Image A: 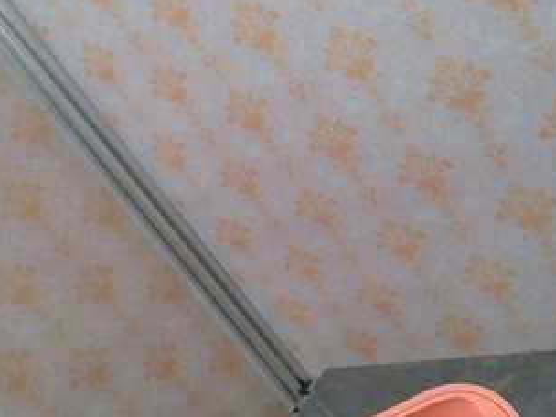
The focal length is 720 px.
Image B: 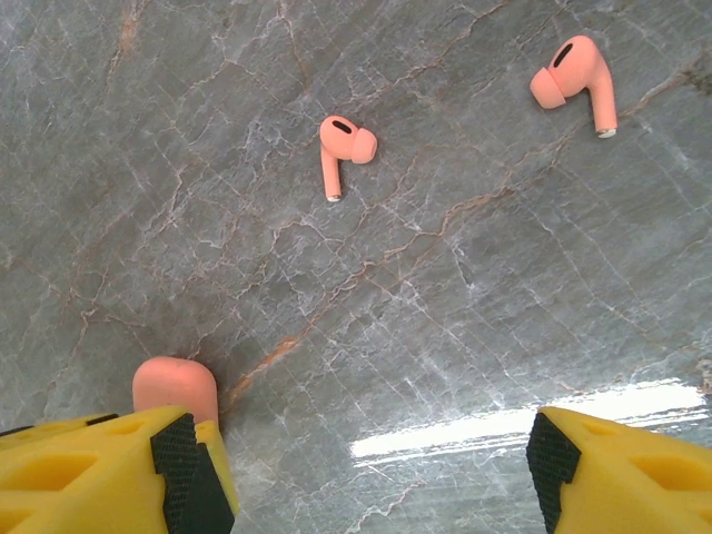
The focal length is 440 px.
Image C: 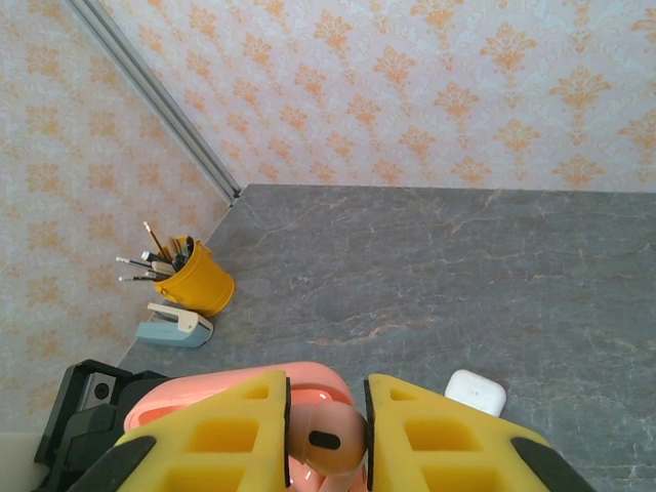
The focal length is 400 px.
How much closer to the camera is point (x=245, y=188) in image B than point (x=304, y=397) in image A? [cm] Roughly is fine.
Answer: 76 cm.
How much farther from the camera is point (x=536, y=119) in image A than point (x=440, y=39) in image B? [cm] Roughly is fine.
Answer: 40 cm.
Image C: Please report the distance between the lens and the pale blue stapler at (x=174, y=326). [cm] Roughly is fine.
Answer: 66 cm.
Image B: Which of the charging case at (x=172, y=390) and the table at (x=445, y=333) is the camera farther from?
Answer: The charging case.
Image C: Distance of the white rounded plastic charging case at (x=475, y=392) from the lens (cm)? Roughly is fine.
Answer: 42 cm.
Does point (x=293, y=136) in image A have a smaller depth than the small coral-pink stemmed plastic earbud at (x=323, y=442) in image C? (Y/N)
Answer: N.
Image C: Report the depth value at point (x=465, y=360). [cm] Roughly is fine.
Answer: 47 cm.
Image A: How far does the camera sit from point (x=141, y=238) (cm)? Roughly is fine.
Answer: 88 cm.
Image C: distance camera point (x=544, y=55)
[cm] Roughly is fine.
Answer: 44 cm.
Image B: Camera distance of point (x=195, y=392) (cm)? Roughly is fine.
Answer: 20 cm.
